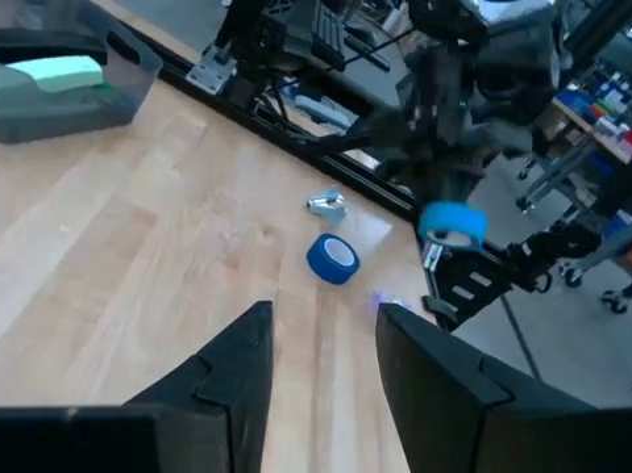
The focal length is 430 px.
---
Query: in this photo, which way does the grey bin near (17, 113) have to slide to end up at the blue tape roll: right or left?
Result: Right
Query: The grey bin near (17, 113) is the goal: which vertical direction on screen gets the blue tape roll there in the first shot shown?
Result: Up
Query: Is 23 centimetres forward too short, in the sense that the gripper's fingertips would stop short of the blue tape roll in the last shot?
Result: Yes
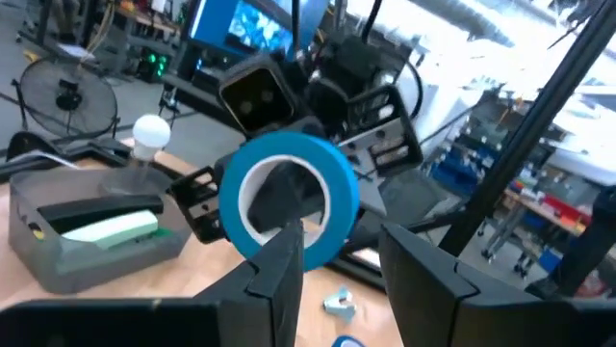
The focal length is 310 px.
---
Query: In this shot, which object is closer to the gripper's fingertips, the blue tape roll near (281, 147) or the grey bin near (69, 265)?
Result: The blue tape roll
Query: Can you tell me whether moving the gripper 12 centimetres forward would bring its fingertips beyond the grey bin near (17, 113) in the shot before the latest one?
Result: No
